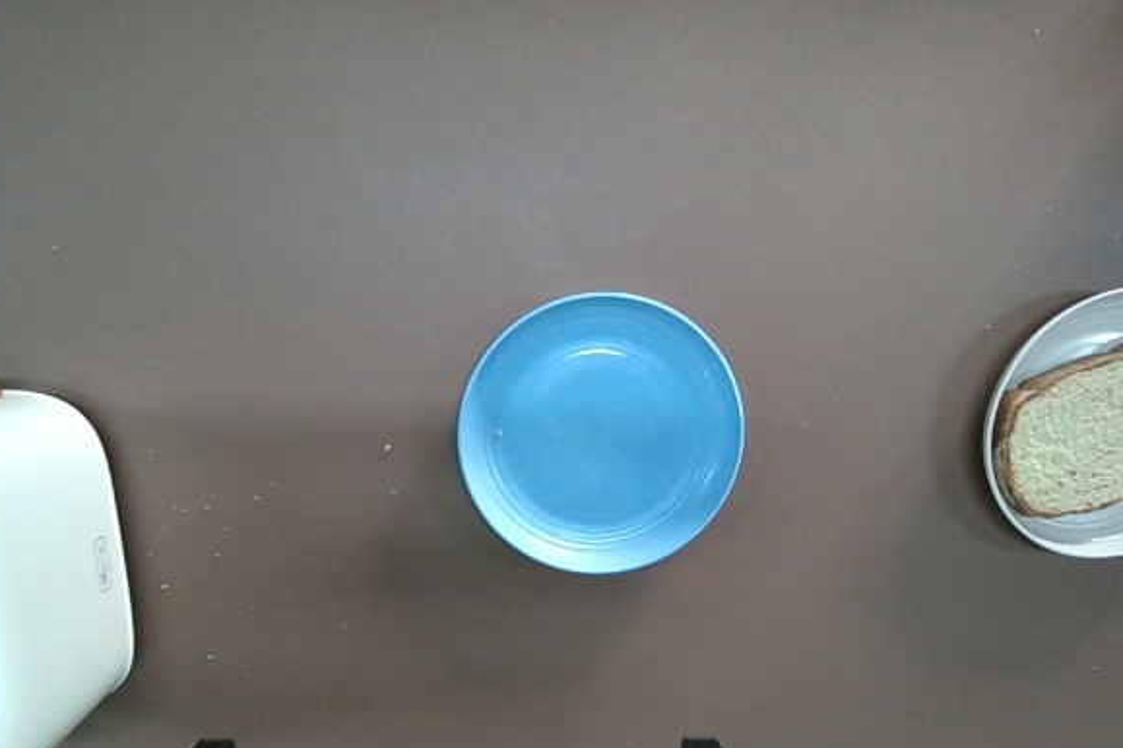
If the robot turns its camera a little to the left, does the toaster move toward the middle of the view? yes
A person stands in front of the camera, facing it. Which of their hands, right or left, is nearer to the toaster? right
